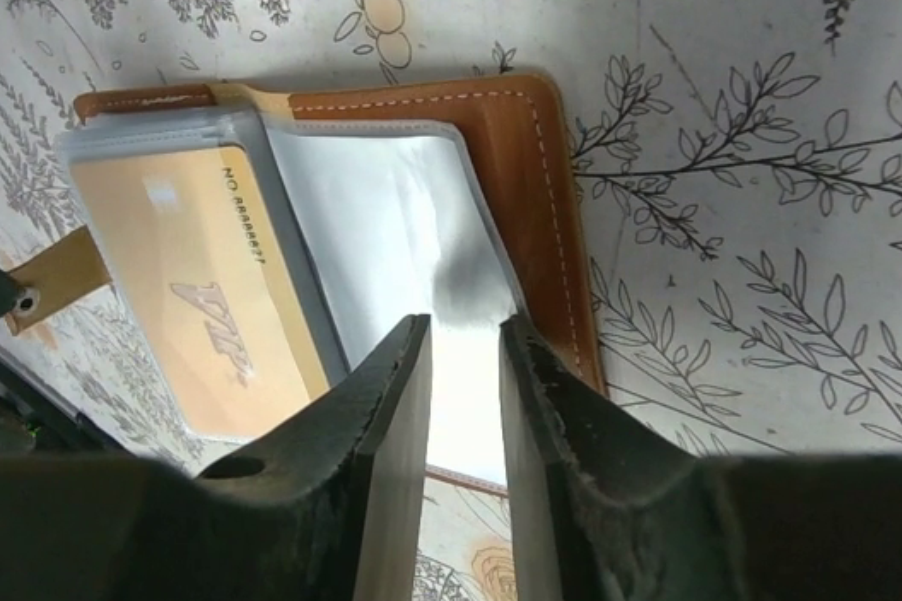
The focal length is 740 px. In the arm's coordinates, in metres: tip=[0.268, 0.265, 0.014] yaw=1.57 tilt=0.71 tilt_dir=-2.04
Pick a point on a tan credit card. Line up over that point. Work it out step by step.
Tan credit card: pixel (181, 229)
Spot straight below the gripper: (482, 314)
Offset right in the picture ≈ -0.076 m
Offset up in the picture ≈ 0.002 m
Picture right, in the arm's axes = (cos(yaw), sin(yaw)) = (cos(1.57), sin(1.57)) = (0.001, 1.000)
Picture up, in the arm's axes = (-sin(yaw), cos(yaw)) = (-1.000, 0.001)
Move = offset right × picture right + offset up × picture up = -0.076 × (0.001, 1.000) + 0.002 × (-1.000, 0.001) = (-0.002, -0.076) m
Target = tip + move = (0.268, 0.265) + (-0.002, -0.076) = (0.266, 0.189) m
Length of the move = √((-0.002)² + (-0.076)²) = 0.076 m
Lined up before the move (within 0.02 m)? 0.076 ≥ 0.02, so no
